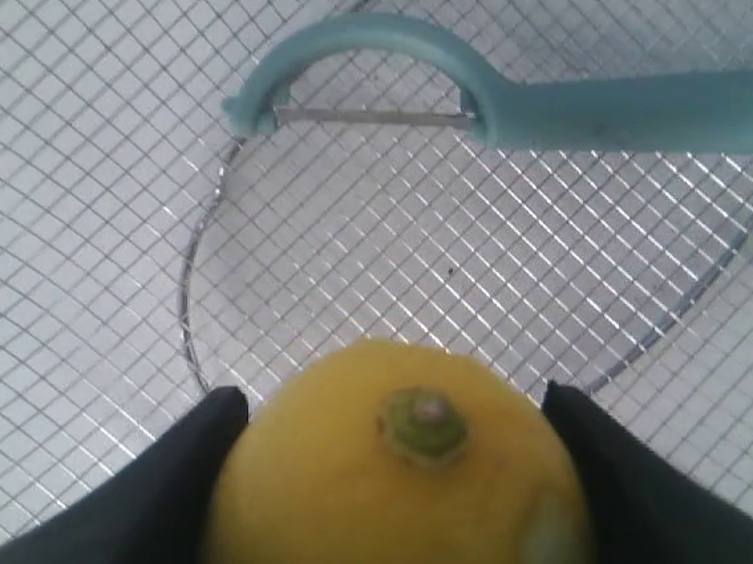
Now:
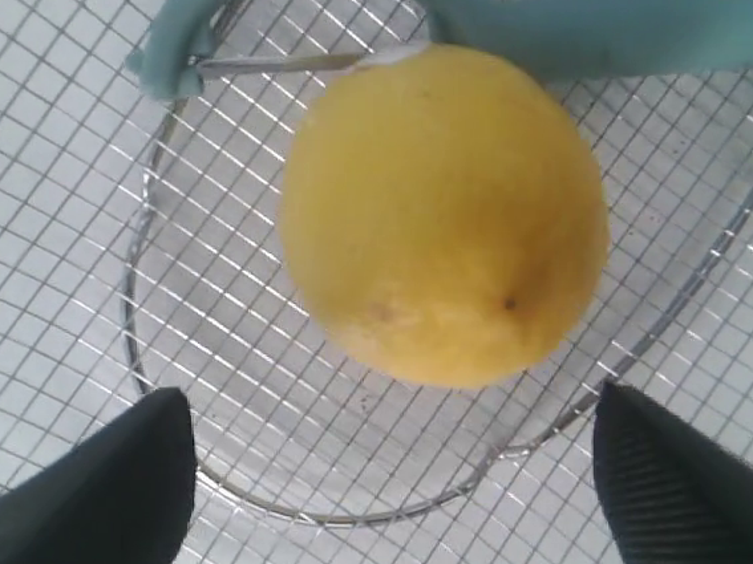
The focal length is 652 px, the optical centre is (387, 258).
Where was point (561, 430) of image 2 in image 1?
hidden
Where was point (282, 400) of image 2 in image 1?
hidden
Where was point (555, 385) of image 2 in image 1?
hidden
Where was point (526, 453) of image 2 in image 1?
hidden
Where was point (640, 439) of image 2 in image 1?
on the gripper
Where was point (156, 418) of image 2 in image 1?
on the gripper
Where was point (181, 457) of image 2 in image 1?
on the gripper
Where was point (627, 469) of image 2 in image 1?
on the gripper
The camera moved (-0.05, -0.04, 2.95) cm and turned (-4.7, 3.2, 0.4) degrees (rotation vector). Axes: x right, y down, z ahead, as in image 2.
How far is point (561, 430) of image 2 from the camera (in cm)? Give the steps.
Match in image 1: hidden, so can't triangulate
Depth by eye ≈ 17.0 cm
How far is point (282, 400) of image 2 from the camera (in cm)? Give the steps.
Match in image 1: hidden, so can't triangulate
Depth by eye ≈ 16.3 cm
